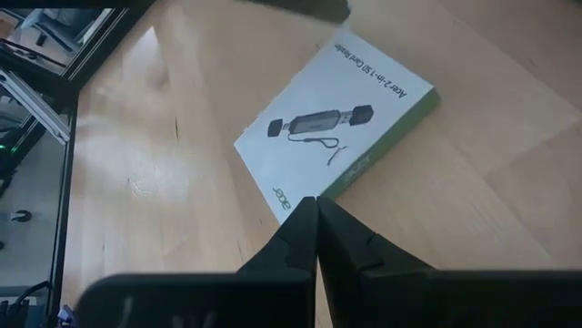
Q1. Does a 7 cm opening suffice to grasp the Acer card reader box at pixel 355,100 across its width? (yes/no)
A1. No.

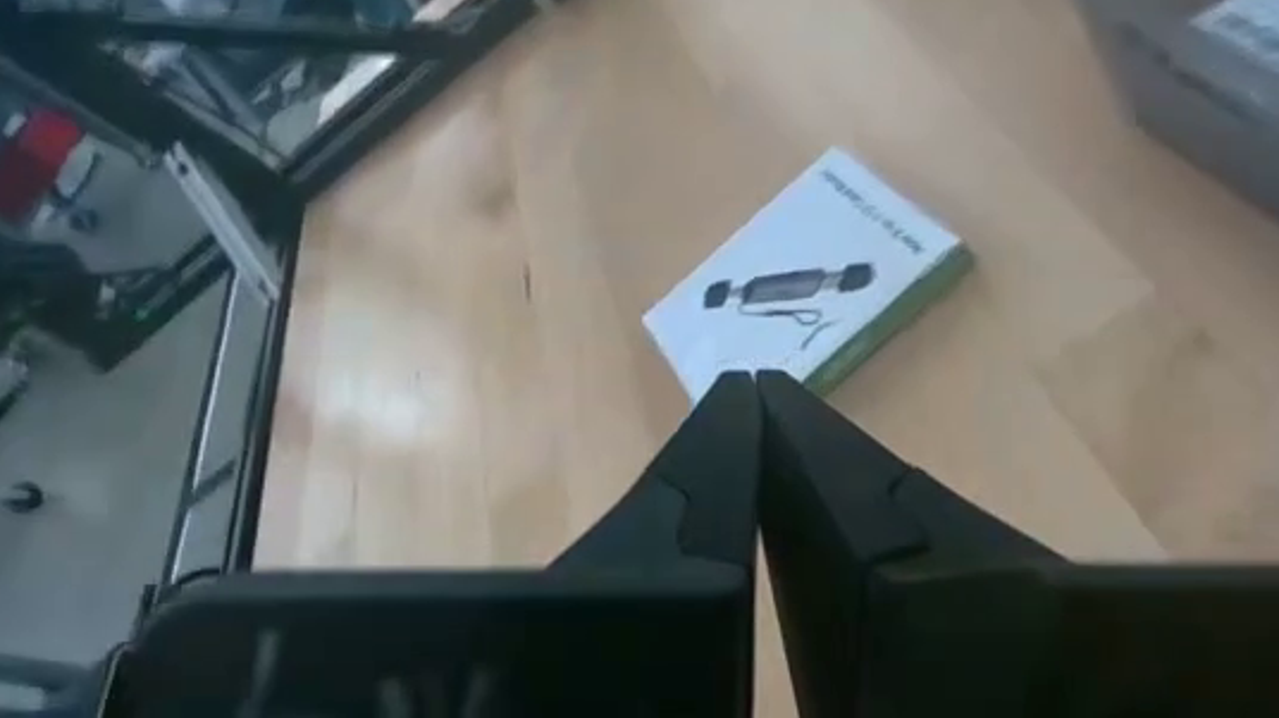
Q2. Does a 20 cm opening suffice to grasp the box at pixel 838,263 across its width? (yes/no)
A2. Yes.

